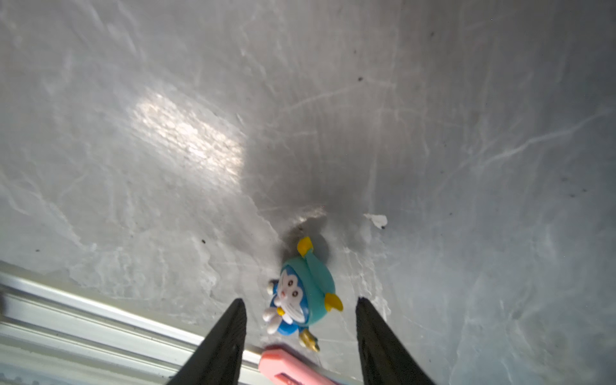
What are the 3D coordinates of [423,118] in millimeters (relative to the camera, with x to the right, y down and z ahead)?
(50, -27, 89)

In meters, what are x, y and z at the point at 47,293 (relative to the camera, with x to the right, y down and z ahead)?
(-0.150, 0.058, 0.127)

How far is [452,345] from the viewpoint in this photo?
160mm

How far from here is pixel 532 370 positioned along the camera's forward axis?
0.586 ft

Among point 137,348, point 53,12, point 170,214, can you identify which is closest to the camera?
point 53,12

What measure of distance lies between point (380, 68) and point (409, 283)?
0.113m

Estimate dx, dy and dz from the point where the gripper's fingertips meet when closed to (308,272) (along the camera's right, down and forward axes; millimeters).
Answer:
(3, -12, 10)

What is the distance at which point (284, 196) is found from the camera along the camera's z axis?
0.102 meters

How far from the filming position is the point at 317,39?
7.6cm

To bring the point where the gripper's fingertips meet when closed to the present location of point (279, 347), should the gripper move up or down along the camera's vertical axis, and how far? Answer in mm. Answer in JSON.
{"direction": "down", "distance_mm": 56}

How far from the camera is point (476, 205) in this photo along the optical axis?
0.108m

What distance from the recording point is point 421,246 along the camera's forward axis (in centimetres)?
11.8

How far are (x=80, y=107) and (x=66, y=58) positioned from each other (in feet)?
0.052

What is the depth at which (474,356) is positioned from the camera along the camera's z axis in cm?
16.8

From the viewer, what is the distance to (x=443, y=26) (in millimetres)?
76

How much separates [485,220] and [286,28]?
12.7 centimetres

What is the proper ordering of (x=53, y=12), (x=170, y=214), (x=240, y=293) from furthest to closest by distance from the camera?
(x=240, y=293) > (x=170, y=214) > (x=53, y=12)

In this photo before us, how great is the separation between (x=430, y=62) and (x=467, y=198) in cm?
6.4

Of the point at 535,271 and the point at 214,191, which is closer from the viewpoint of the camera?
the point at 214,191

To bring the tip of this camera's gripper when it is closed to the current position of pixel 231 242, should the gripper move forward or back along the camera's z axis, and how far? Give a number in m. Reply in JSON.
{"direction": "forward", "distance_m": 0.018}

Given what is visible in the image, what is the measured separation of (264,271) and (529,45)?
0.481ft

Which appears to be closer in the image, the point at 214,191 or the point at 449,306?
the point at 214,191

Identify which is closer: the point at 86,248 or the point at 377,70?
the point at 377,70

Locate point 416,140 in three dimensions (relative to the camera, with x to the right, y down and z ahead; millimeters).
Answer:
(50, -19, 93)

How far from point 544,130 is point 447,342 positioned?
0.144 metres

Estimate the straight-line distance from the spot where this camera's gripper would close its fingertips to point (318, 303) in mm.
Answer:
9

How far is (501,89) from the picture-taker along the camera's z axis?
3.36 inches
